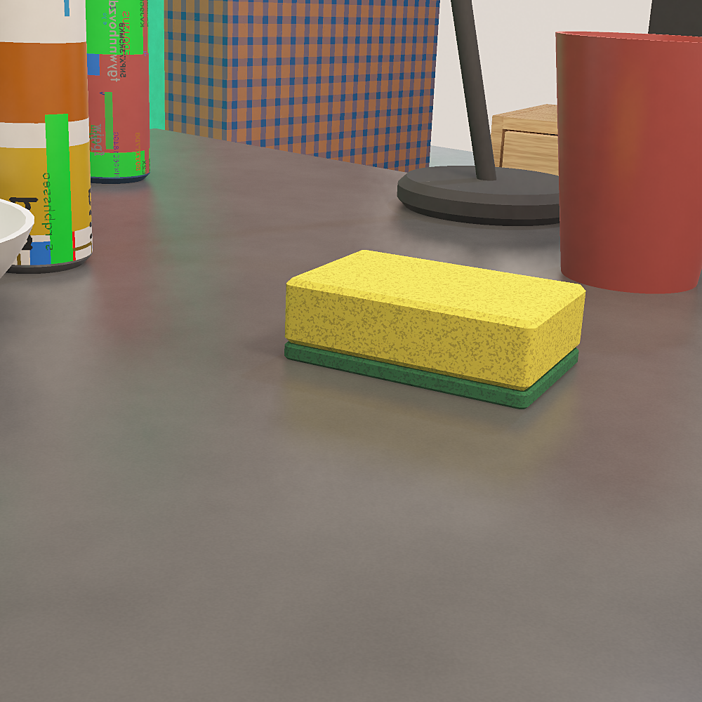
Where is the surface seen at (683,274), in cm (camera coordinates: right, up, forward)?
(15.1, 3.5, 50.2)

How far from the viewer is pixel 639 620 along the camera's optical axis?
237 millimetres

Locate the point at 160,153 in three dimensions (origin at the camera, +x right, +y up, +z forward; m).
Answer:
(-0.144, 0.149, 0.837)

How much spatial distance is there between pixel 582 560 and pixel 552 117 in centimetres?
142.1

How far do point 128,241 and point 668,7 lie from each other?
5.084 feet

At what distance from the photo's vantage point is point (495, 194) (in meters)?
0.628

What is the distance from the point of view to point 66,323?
42.0 cm

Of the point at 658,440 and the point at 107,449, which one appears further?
the point at 658,440

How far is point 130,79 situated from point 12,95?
0.237 m

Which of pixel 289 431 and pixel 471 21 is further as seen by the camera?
pixel 471 21

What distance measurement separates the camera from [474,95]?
0.655m

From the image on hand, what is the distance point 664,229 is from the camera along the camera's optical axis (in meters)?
0.488

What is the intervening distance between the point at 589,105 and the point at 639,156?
0.031 m

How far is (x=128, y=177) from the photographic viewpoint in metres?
0.705

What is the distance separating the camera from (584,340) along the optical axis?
429 mm

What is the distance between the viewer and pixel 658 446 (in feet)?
1.083

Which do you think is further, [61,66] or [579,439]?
[61,66]
